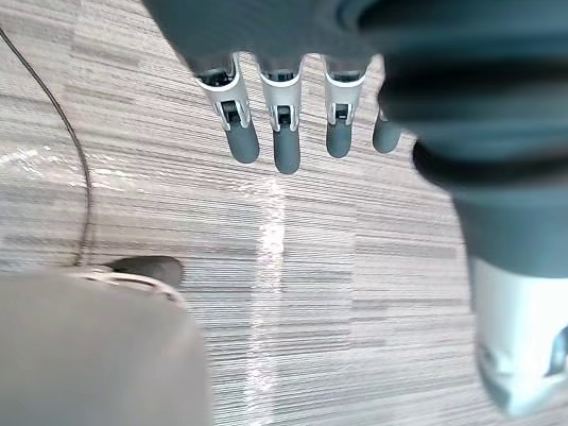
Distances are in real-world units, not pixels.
What's the distance between pixel (66, 397) and pixel (518, 370)? Don't use digits.
Nineteen centimetres
What's the camera's distance to pixel (66, 397)? Don't use digits.
Sixteen centimetres
Tell me the distance from the viewpoint to pixel (525, 335). Don't use digits.
Seven centimetres
Answer this for the image: pixel (452, 401) closer to the camera than pixel (518, 370)? Yes or no?
No
Depth of pixel (500, 375) from the viewer? Don't use digits.
Eight centimetres
camera distance: pixel (544, 341) less than pixel (302, 182)? Yes or no?
Yes
Pixel (525, 335) is how far from pixel (500, 375)? Don't use digits.
Two centimetres
